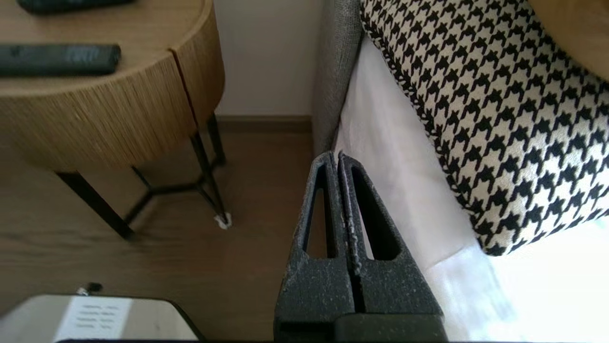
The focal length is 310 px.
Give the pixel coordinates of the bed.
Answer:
(405,190)

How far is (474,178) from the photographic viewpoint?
20.3 centimetres

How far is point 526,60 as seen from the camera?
208 millimetres

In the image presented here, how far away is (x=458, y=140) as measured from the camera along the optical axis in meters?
0.21
